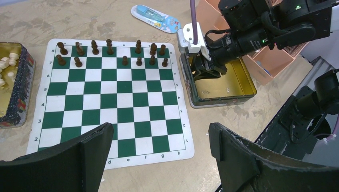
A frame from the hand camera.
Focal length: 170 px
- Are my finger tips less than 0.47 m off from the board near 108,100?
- Yep.
